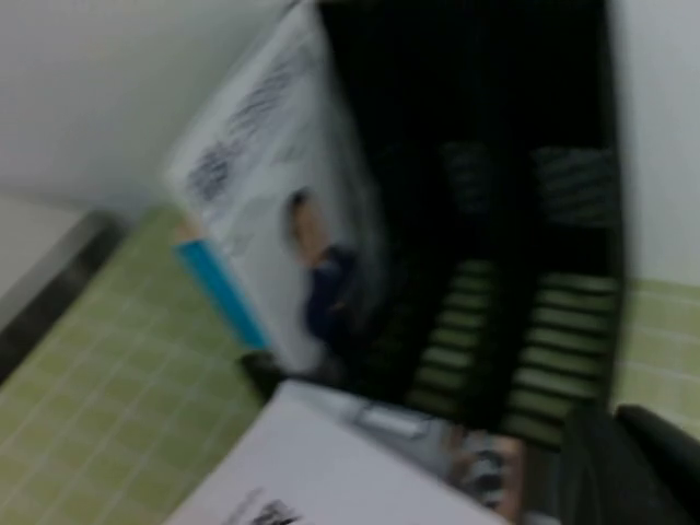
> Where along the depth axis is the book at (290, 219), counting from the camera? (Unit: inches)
17.7 inches.
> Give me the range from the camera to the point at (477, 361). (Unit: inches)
21.9 inches.
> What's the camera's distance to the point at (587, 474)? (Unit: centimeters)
9.5 centimeters.
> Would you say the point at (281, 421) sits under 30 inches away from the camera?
Yes.
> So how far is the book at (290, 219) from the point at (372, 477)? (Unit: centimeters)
17.7 centimeters.
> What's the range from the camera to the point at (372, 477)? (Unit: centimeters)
37.7 centimeters.
